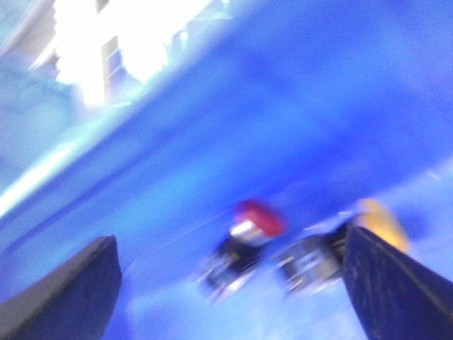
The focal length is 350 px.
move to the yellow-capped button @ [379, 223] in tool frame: Right: 99 mm, down: 50 mm and forward: 108 mm.
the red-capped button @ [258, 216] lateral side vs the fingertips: Right.
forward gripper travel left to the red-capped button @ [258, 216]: 141 mm.
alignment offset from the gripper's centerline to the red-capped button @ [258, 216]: Right: 23 mm and down: 64 mm.
